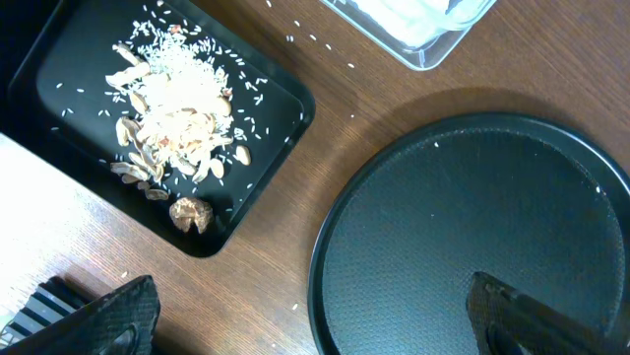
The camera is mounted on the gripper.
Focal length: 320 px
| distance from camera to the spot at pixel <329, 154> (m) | 0.327 |
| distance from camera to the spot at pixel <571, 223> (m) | 0.340 |
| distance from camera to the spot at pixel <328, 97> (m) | 0.320 |
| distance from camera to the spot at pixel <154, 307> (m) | 0.094 |
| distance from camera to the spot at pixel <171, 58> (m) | 0.308 |
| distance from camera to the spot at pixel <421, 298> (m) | 0.346 |
